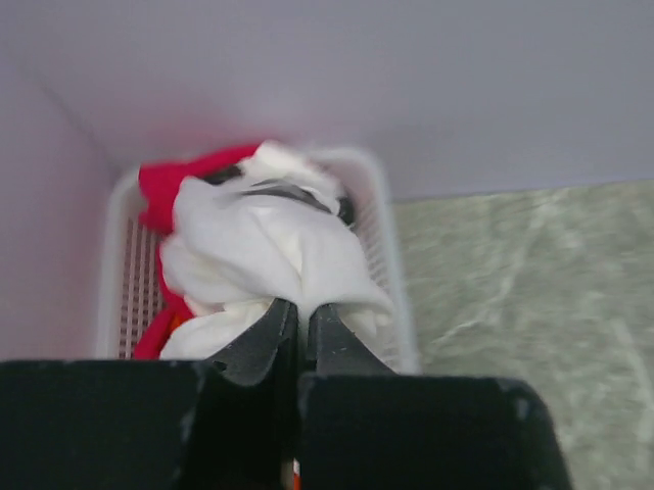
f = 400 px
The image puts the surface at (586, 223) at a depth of 18.8 inches.
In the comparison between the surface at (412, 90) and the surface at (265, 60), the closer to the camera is the surface at (265, 60).
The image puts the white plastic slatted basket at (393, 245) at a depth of 14.2 inches.
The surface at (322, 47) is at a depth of 10.5 inches.
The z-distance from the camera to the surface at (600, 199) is 19.2 inches.
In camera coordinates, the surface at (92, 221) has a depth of 12.4 inches.
